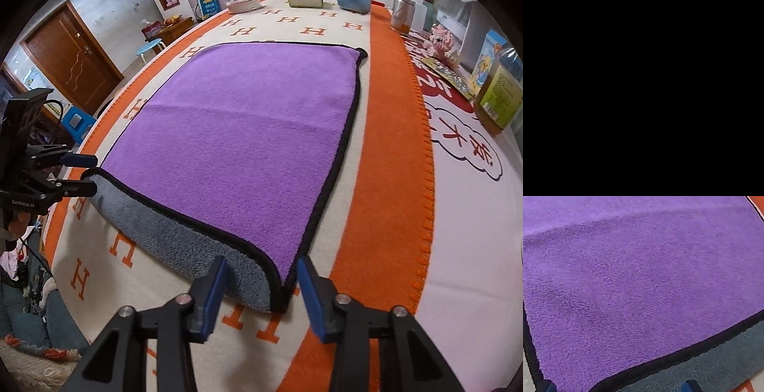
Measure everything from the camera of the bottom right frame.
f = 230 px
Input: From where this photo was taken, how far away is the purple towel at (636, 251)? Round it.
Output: About 18 cm
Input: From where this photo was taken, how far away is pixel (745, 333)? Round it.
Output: About 16 cm
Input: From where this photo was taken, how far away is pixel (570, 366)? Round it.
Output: About 13 cm
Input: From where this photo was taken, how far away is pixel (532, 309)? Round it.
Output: About 14 cm
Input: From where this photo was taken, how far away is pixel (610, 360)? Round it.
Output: About 14 cm
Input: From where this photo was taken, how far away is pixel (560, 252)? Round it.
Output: About 16 cm
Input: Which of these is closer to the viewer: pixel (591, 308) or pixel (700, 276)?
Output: Pixel (591, 308)
